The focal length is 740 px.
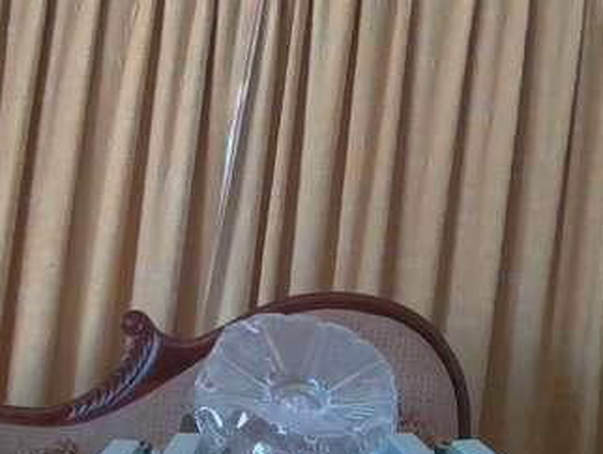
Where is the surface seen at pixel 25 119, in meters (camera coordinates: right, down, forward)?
(-0.869, -0.340, 2.263)

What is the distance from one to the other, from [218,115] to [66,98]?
1.581 feet

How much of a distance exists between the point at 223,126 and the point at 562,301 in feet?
3.966

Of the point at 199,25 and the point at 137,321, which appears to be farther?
the point at 199,25

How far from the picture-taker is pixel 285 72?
235.2 cm

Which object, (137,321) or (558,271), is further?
(558,271)

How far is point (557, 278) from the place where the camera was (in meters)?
2.385

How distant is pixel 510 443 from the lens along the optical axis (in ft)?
7.559

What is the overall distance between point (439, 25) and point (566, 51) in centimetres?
41.3

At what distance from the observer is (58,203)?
2248 millimetres

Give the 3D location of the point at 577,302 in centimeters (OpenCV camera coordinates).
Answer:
(87.1, 24.2, 237.5)

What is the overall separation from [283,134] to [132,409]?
1025mm

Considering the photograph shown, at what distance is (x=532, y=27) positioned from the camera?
243.2 centimetres

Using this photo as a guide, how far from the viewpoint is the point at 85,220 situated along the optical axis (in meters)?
2.268

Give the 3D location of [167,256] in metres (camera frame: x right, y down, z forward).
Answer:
(-0.413, 0.090, 2.237)

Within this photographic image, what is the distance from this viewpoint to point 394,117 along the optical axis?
2.383 metres

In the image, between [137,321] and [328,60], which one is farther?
[328,60]

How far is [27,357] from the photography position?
2.211 m

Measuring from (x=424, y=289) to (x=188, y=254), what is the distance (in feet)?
2.465

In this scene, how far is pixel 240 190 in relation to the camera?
7.524 feet

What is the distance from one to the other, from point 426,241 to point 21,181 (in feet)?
4.236
